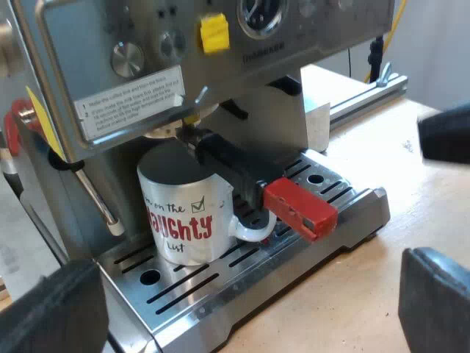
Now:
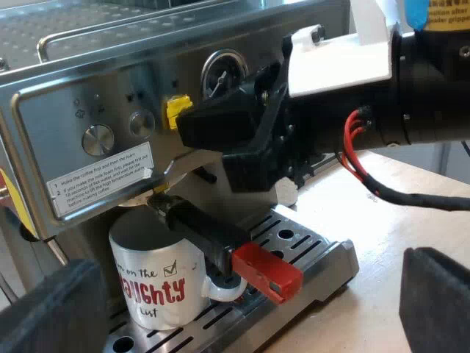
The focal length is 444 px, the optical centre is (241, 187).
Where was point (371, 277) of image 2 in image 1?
[402, 227]
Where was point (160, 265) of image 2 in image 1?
[188, 201]
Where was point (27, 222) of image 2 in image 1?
[55, 144]
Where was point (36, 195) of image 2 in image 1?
[63, 115]
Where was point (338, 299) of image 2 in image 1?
[366, 247]
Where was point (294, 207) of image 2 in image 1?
[324, 153]
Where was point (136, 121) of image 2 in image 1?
[168, 41]
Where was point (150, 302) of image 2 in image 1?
[178, 237]
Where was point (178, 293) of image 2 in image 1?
[205, 230]
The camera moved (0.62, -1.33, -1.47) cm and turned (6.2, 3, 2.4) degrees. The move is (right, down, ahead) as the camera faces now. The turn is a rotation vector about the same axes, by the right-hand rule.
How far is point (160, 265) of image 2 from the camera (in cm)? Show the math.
Match in image 1: (188, 201)
Lens distortion: small
Corrected for the turn = (188, 201) rotated by (-6.2, -3, -2.4) degrees = (165, 252)
Parallax in y = 252 - 265 = -13 px
Pixels from centre = 252 - 187 = 65 px
Depth = (focal length * move down - pixels from centre * move ahead) / parallax = (444 * (-1.33) - 65 * (-1.47)) / (-13) = (-590.52 - (-95.55)) / (-13) = -494.97 / (-13) = 38.1 cm
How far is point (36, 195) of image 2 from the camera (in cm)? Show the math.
Match in image 1: (63, 115)
Lens distortion: small
Corrected for the turn = (63, 115) rotated by (-6.2, -3, -2.4) degrees = (36, 171)
Parallax in y = 171 - 195 = -24 px
Pixels from centre = 171 - 187 = -16 px
Depth = (focal length * move down - pixels from centre * move ahead) / parallax = (444 * (-1.33) - (-16) * (-1.47)) / (-24) = (-590.52 - 23.52) / (-24) = -614.04 / (-24) = 25.6 cm
